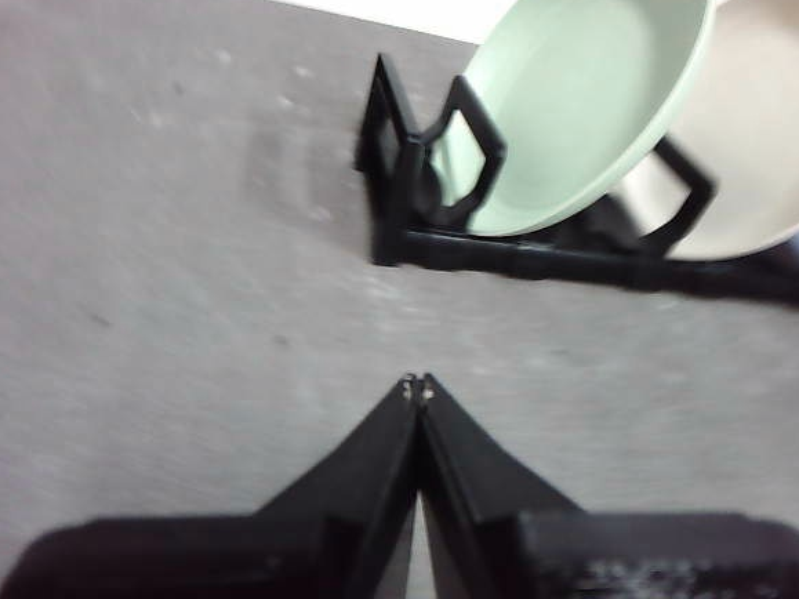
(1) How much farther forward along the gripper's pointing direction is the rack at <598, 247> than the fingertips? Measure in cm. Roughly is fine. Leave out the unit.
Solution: 28
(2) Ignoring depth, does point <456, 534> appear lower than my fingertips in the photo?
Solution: yes
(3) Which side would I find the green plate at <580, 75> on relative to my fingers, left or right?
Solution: right
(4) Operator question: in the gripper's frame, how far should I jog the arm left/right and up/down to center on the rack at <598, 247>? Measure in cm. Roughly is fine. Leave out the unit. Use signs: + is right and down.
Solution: (12, 6)
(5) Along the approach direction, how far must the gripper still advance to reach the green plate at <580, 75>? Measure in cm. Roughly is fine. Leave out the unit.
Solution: 28
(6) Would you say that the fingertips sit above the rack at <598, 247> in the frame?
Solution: no
